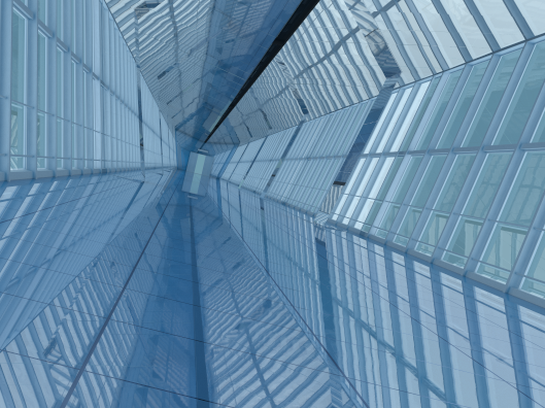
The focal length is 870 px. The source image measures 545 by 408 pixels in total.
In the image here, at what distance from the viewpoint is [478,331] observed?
740cm

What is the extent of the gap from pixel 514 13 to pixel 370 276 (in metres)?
6.51

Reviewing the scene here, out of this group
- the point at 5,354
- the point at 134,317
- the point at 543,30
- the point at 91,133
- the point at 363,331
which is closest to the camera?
the point at 5,354

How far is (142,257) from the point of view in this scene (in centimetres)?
664

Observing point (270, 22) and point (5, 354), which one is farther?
point (270, 22)

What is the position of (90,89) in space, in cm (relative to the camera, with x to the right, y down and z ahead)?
(-429, -254, 2093)

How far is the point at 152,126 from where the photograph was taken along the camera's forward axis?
4249 cm

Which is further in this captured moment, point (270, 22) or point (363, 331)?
point (270, 22)

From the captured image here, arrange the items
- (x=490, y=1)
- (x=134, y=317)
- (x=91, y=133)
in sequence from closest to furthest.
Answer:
(x=134, y=317), (x=490, y=1), (x=91, y=133)

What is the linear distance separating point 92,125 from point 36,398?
18.8 m

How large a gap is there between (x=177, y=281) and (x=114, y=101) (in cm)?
1827

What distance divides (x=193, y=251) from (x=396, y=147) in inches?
660

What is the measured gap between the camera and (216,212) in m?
16.6

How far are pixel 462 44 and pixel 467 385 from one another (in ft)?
48.4

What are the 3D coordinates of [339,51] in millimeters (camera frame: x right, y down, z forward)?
(1549, -3296, 20078)

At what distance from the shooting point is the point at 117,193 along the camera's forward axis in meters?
14.9

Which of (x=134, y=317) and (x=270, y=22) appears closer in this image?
(x=134, y=317)

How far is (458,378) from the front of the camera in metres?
4.87

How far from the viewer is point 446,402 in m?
4.16

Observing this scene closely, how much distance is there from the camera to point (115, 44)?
23391mm

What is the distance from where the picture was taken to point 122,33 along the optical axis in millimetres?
23395

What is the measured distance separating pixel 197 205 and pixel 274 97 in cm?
1715

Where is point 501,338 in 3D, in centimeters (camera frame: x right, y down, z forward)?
(167, 90, 729)
